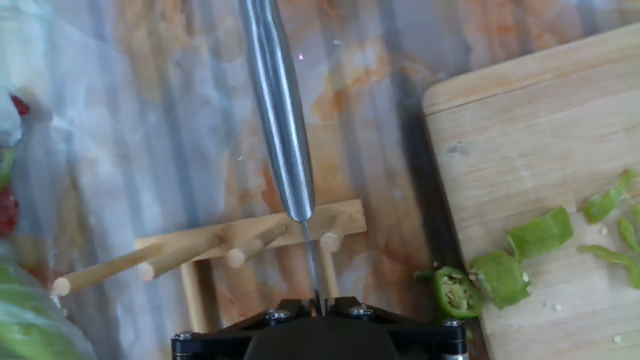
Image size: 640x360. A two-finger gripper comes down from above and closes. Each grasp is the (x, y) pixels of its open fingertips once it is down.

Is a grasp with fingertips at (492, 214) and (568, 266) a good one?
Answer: Yes

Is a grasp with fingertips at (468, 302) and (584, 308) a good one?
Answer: No

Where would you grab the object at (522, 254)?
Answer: [[480, 229], [548, 295]]

